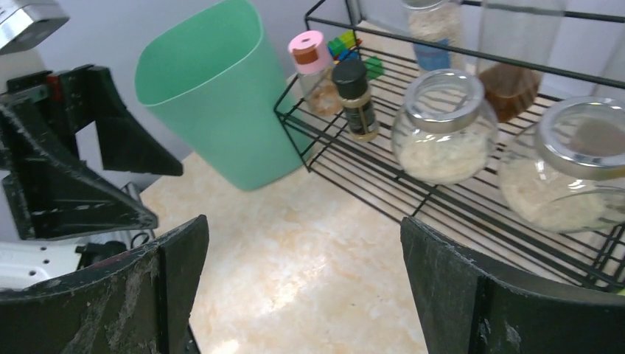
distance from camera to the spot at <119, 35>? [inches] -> 23.2 inches.
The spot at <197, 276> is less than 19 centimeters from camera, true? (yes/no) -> Yes.
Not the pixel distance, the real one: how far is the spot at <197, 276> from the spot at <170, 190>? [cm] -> 63.5 centimeters.
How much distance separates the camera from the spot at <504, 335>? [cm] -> 7.1 centimeters.
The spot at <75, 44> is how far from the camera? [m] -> 0.561 meters.
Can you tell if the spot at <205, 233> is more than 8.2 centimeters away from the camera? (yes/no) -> Yes.
